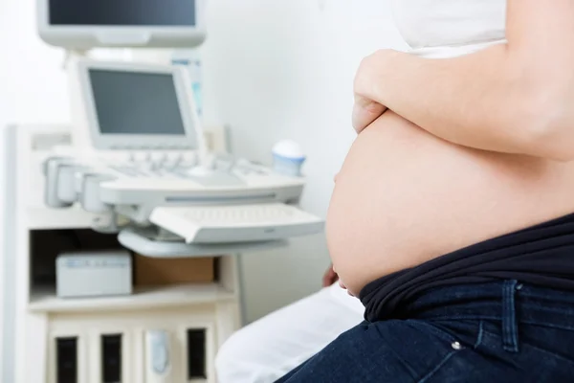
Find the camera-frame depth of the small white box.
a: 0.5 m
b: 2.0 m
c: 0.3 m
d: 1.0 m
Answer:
b
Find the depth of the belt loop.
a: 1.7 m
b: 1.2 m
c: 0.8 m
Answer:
b
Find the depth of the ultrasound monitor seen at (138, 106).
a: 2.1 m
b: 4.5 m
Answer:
a
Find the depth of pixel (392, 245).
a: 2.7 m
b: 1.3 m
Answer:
b
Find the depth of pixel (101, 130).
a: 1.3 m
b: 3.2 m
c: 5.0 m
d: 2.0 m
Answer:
d
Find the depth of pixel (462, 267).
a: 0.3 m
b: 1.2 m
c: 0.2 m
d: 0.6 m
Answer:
b
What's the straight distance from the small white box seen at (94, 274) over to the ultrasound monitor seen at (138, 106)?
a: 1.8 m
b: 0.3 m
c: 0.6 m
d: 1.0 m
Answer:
b
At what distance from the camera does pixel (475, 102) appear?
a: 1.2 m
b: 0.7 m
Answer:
a
